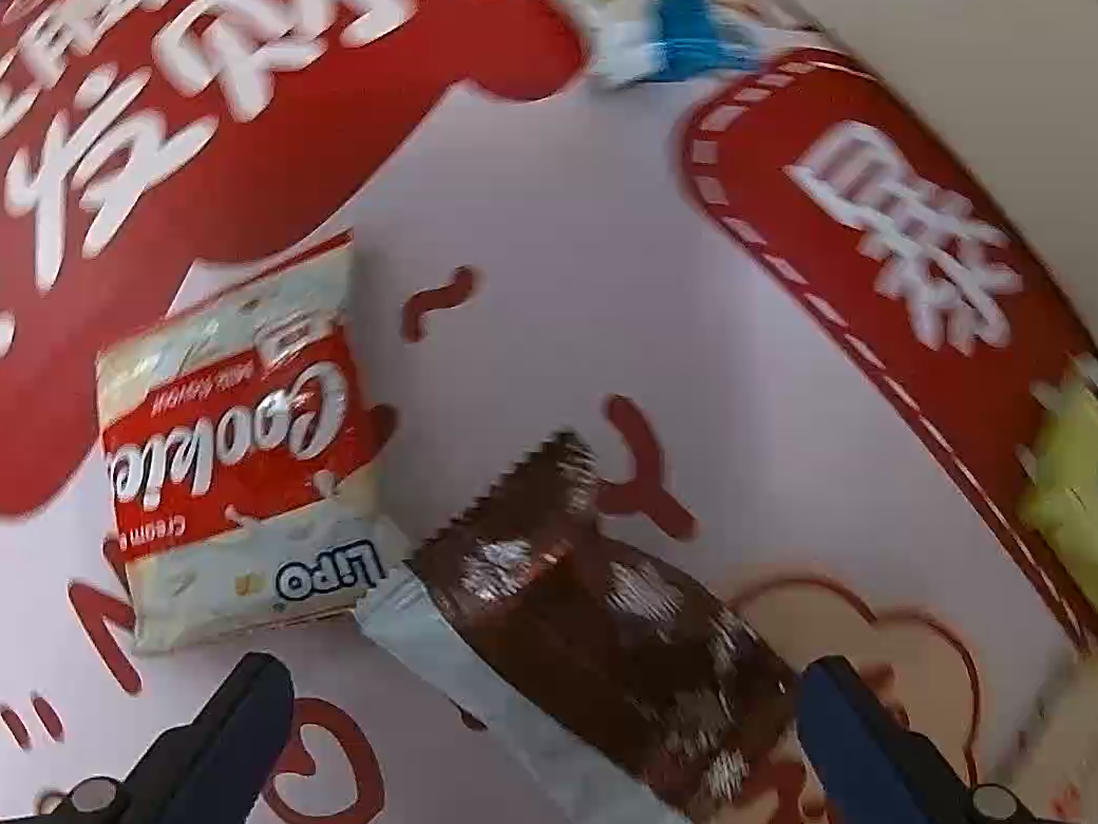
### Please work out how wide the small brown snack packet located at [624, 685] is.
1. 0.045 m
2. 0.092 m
1

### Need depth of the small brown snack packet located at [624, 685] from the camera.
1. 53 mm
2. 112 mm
2

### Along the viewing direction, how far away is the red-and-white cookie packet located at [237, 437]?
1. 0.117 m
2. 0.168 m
1

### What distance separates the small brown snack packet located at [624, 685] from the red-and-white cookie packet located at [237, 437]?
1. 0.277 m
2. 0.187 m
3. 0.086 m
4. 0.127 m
3

